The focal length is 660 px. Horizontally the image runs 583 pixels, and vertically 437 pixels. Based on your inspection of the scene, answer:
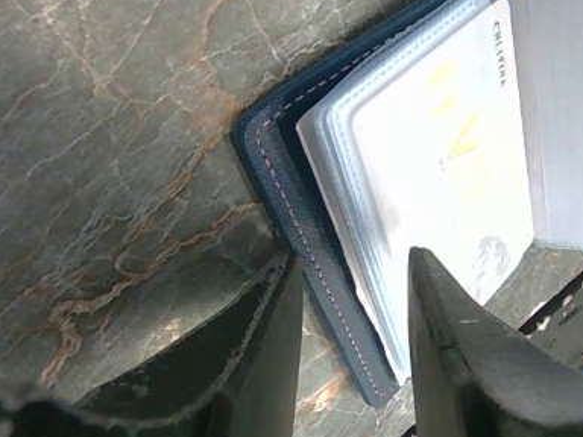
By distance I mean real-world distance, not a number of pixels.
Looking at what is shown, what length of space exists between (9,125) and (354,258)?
79 mm

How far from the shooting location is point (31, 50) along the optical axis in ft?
0.34

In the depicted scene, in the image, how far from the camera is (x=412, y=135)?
0.473 feet

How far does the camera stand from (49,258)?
11.8 centimetres

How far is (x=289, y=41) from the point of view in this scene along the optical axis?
0.426 ft

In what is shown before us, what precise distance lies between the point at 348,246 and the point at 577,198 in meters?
0.08

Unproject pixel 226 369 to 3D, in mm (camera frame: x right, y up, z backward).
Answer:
(-8, -19, -85)

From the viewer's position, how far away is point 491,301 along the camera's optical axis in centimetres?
22.3

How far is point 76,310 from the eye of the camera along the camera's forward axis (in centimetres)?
12.5

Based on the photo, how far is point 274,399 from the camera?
0.323 ft

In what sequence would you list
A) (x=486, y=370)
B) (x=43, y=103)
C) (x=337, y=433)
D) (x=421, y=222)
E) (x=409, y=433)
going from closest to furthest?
(x=486, y=370) → (x=43, y=103) → (x=421, y=222) → (x=337, y=433) → (x=409, y=433)

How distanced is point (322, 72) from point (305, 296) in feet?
0.18

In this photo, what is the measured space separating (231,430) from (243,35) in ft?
0.26

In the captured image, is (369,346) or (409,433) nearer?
(369,346)

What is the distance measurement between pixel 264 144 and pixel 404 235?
4.5cm

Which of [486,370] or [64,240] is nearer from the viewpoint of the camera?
[486,370]

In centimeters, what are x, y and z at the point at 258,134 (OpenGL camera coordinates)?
(-0.6, 1.7, -13.1)

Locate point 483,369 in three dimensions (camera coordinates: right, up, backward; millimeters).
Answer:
(24, -19, -80)

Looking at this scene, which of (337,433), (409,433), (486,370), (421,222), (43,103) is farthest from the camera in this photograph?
(409,433)

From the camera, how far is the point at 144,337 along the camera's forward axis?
0.449 ft

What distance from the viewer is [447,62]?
0.470ft

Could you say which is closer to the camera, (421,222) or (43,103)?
(43,103)

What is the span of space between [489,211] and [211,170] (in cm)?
8.6
